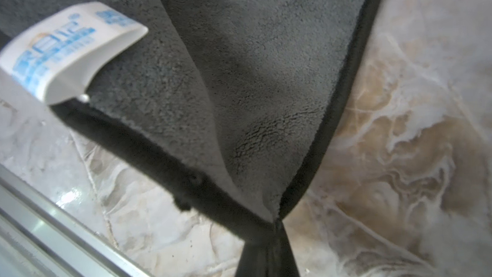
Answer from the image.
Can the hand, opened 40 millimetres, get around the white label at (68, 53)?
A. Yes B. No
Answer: A
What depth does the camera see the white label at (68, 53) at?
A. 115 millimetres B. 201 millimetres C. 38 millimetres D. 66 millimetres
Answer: D
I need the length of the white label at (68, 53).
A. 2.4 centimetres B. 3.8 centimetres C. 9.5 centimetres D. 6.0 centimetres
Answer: B
